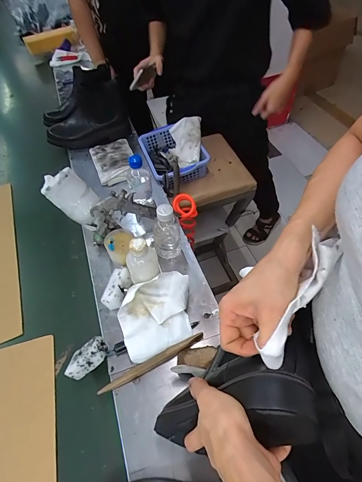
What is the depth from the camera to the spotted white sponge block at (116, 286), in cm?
57.3
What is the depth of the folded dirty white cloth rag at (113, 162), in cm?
86.1
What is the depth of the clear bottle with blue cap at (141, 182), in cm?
71.3
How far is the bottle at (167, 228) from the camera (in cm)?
60.3
